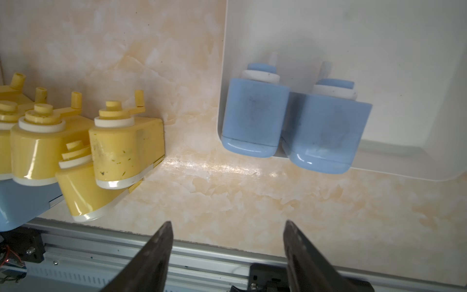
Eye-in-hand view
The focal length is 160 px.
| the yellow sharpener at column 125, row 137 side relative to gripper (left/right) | Left |
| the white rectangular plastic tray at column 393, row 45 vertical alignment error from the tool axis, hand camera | Up 9.5 cm |
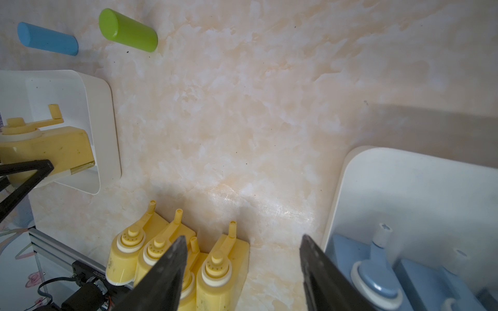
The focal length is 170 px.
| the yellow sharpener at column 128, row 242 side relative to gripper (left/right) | Left |
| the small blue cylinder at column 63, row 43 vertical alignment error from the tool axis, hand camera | Up 10.5 cm |
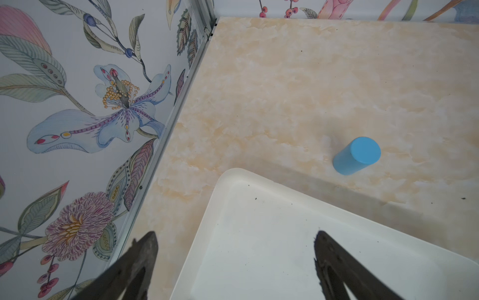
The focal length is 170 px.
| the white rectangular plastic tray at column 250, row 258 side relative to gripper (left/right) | Right |
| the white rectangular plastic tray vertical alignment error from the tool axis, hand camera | Down 12.8 cm |
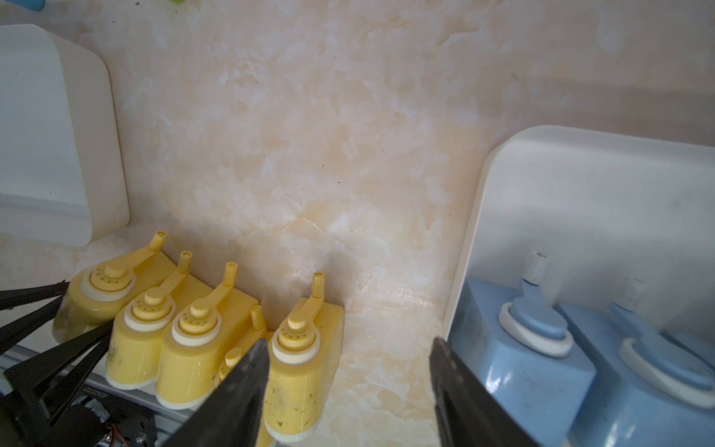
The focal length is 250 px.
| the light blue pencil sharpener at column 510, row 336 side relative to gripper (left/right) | Right |
